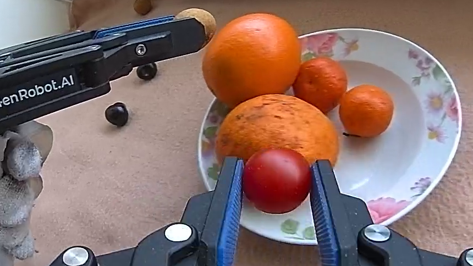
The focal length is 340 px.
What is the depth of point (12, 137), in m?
0.132
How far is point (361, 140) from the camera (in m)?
0.223
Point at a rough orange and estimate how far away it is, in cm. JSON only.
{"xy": [275, 129], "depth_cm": 17.2}
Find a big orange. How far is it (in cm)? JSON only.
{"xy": [250, 58], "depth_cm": 21.5}
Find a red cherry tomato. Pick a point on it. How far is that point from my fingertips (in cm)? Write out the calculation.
Where the fingertips would meet: pixel (275, 176), depth ≈ 12.9 cm
Red cherry tomato: pixel (277, 180), depth ≈ 11.2 cm
Ahead = object depth - fingertip depth = 11.2 - 12.9 = -1.7 cm
Right of the fingertips ≈ 0.1 cm
Down from the fingertips ≈ -0.3 cm
Distance = sqrt(ahead^2 + right^2 + down^2) = sqrt((-1.7)^2 + 0.1^2 + (-0.3)^2) = 1.7 cm
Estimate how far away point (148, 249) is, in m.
0.071
